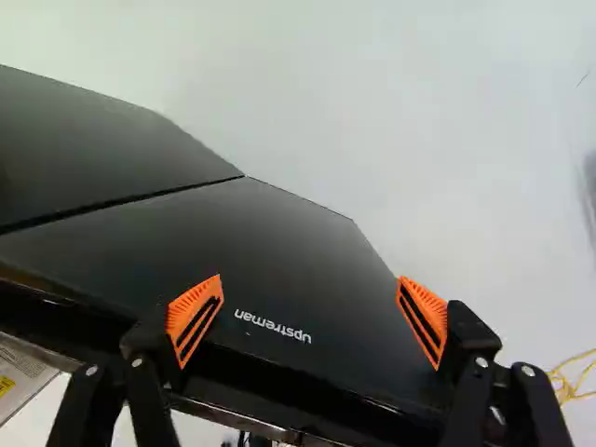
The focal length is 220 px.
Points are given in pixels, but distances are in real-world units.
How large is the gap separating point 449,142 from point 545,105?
1.229 ft

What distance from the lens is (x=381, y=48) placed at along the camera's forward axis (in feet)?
2.493

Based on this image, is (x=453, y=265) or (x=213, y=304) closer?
(x=213, y=304)

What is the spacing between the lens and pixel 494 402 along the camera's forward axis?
10.5 cm

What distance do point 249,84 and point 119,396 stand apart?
0.930 m

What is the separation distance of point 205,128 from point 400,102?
2.402 ft

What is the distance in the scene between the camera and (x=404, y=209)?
914mm

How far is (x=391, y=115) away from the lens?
82.1 cm

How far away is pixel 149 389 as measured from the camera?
0.303 feet

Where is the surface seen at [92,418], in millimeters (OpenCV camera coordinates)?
(-86, 75, 85)

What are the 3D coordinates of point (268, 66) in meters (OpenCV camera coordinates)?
(-0.134, -0.583, 0.778)

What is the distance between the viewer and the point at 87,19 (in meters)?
0.741

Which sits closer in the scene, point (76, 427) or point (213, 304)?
point (76, 427)

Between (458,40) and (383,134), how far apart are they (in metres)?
0.387

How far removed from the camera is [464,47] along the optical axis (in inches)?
29.67

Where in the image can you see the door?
(187,252)

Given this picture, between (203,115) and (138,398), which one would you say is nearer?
(138,398)

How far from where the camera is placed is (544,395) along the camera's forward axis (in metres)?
0.087
